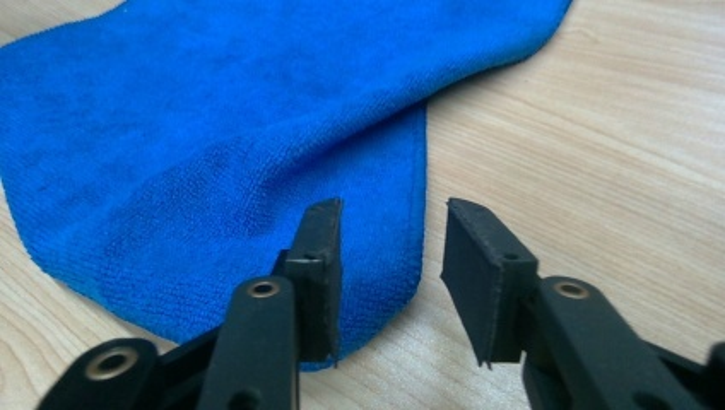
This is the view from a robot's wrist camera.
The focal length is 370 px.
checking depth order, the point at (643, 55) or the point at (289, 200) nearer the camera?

the point at (289, 200)

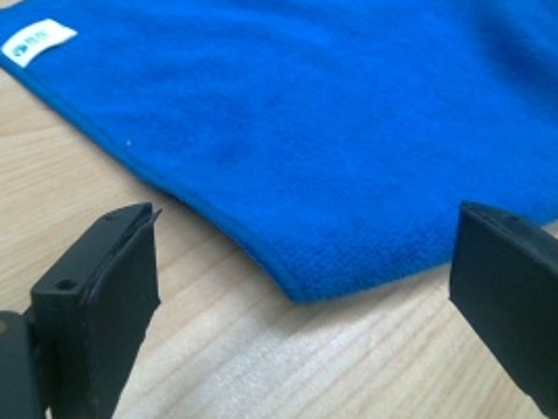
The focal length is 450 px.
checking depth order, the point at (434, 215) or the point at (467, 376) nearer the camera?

the point at (467, 376)

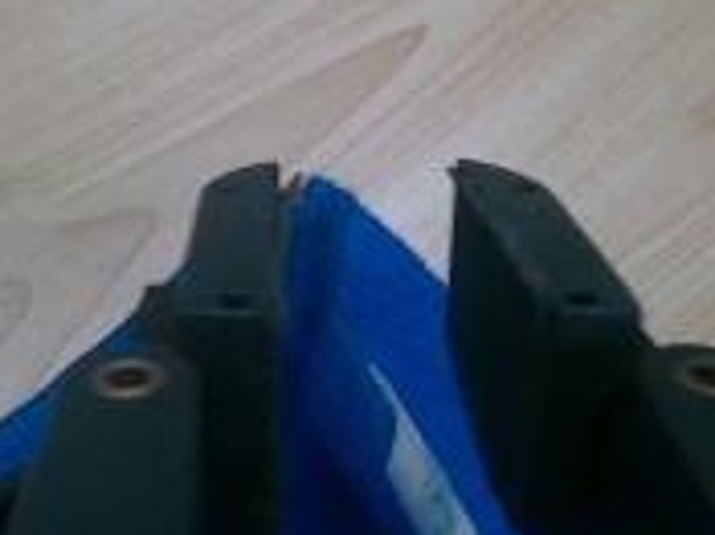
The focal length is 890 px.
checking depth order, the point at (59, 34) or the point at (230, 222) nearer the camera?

the point at (230, 222)

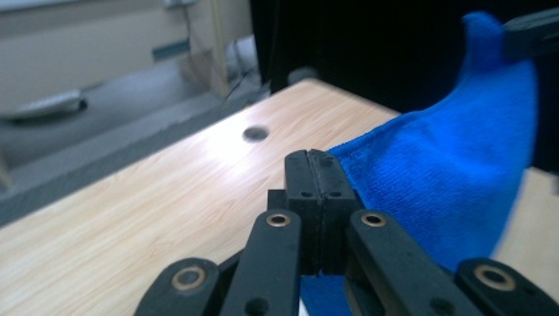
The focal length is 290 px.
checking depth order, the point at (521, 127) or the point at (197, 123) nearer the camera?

the point at (521, 127)

